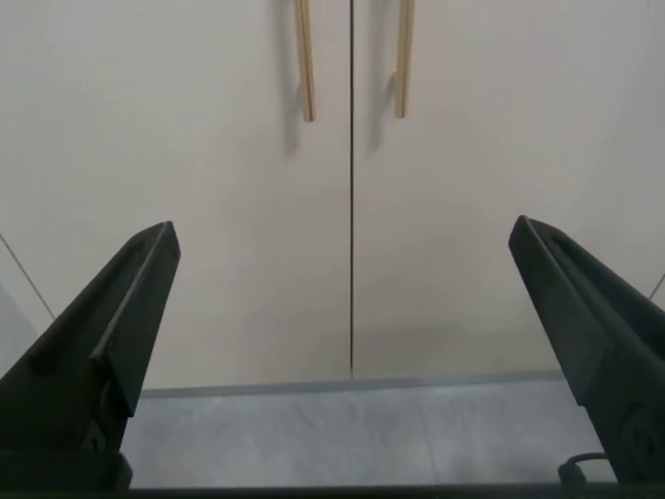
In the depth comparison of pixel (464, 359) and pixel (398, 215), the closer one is pixel (398, 215).
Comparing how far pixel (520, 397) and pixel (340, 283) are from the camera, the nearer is pixel (340, 283).
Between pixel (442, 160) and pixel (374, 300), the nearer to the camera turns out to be pixel (442, 160).
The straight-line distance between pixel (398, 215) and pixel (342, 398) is 42.2 cm.
